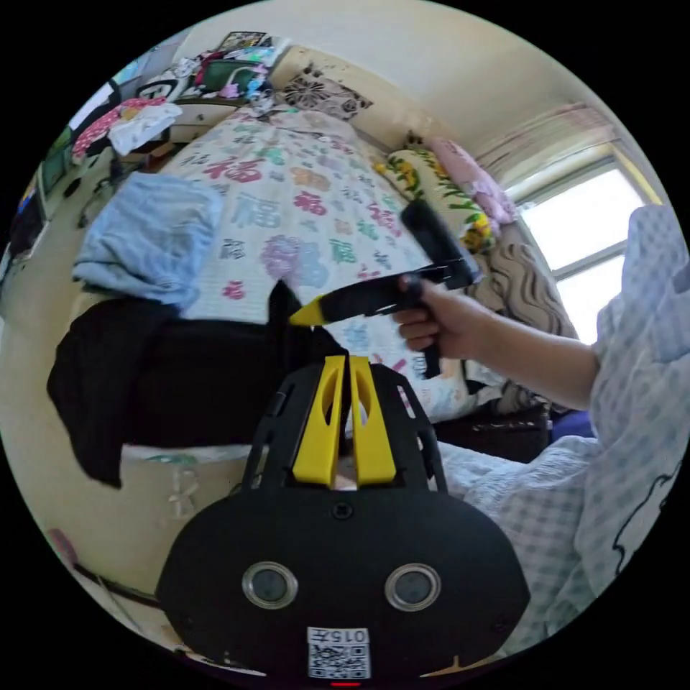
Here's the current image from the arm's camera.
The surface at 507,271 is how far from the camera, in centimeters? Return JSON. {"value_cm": 95.8}
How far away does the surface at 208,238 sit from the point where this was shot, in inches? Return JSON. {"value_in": 11.4}
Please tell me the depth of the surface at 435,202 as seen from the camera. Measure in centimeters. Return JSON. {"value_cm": 98.0}
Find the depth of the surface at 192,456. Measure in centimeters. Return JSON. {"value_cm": 31.1}
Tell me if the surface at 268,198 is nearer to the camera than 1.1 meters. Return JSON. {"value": true}
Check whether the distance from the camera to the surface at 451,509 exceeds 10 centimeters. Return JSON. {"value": false}
